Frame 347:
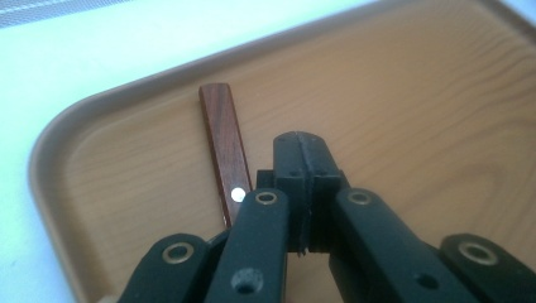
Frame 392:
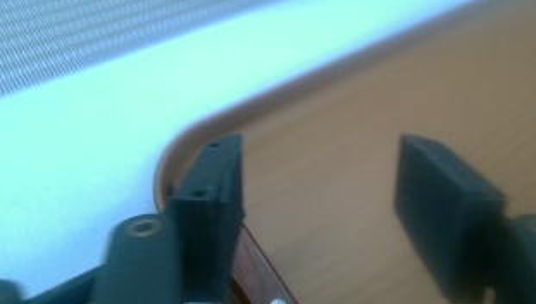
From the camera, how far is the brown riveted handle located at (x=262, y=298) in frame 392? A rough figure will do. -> 117 mm or so.
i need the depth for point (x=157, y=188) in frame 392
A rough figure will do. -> Its depth is about 140 mm.
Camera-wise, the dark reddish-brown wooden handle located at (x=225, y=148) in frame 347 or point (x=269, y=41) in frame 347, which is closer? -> The dark reddish-brown wooden handle located at (x=225, y=148) in frame 347 is nearer the lens.
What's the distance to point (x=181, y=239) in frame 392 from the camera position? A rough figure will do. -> The camera is 77 mm from point (x=181, y=239) in frame 392.
